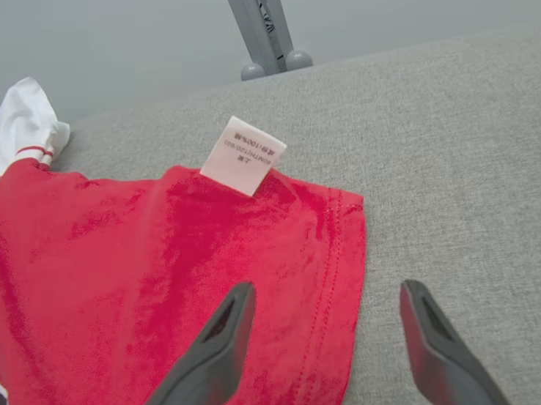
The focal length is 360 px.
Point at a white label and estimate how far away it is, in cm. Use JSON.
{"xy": [243, 155], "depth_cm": 15.5}
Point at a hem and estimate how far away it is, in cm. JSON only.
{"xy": [337, 276], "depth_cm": 15.1}
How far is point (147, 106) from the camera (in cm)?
31.4
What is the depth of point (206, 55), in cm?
54.1
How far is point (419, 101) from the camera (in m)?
0.23
